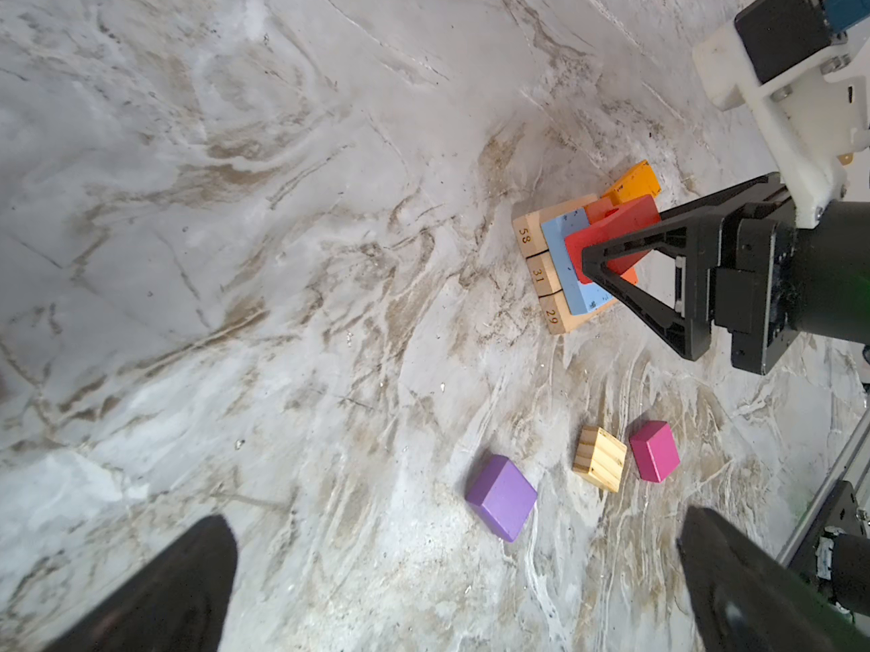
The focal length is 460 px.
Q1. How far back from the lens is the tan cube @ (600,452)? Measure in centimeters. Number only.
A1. 29.4

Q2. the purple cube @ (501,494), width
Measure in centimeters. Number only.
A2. 3.5

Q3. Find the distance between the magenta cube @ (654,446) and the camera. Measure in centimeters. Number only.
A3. 32.5

